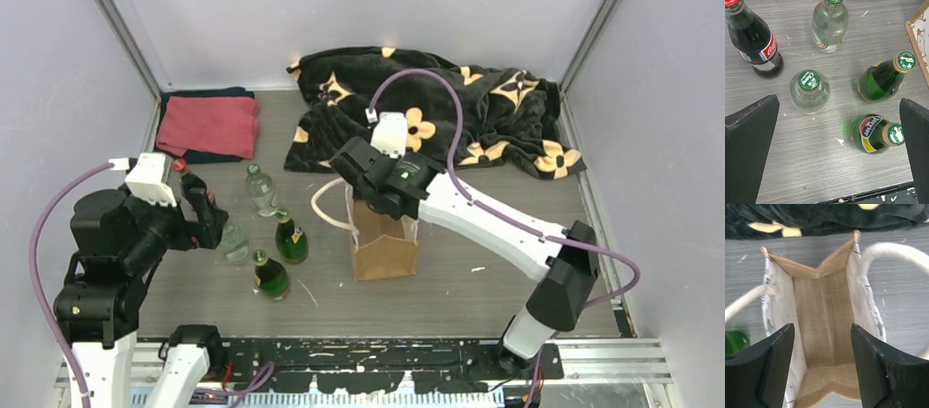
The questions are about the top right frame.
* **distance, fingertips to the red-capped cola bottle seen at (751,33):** 0.18 m.
